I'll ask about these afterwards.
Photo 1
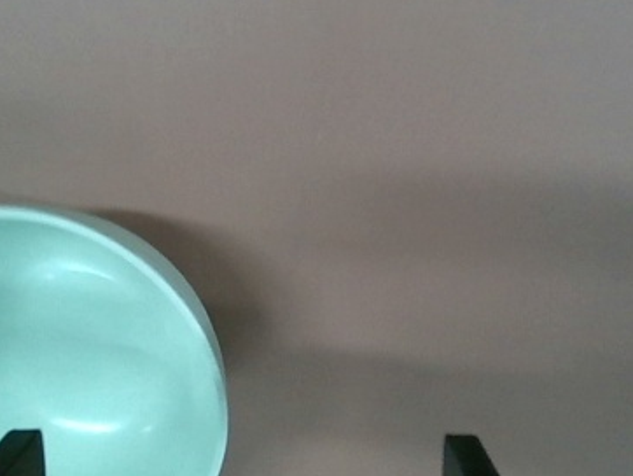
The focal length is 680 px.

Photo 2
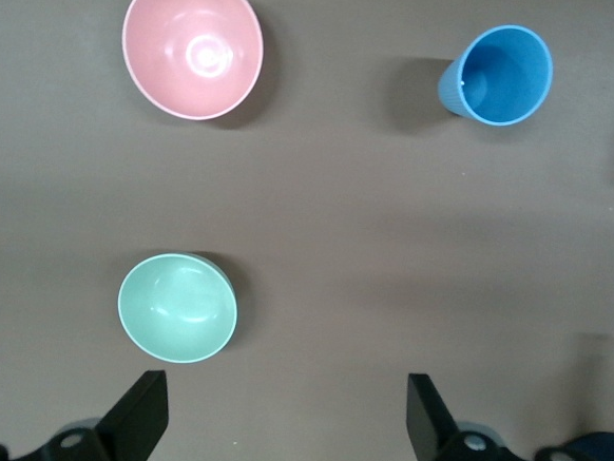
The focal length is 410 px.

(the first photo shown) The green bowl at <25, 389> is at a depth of twenty-seven centimetres.
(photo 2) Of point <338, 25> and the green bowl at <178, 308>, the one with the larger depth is the green bowl at <178, 308>.
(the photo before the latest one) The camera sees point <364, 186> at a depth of twenty-five centimetres.
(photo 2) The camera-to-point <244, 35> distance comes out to forty-two centimetres.
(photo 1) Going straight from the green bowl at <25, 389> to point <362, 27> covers nineteen centimetres.
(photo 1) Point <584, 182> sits twenty-five centimetres from the camera.
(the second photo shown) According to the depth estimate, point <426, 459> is twelve centimetres from the camera.
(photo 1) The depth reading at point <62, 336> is twenty-seven centimetres.
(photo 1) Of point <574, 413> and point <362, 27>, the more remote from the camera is point <574, 413>.
